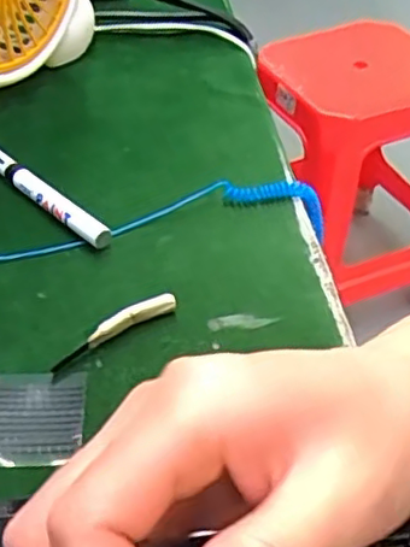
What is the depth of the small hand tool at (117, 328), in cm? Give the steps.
Edges: (51, 368), (177, 302)
True size across the line of sight ~ 8.4 cm
Apparent size = sqrt((177 - 51)**2 + (368 - 302)**2) = 142 px
Focal length ~ 730 px
Distance = focal length * true size / apparent size = 730 * 8.4 / 142 = 43.2 cm
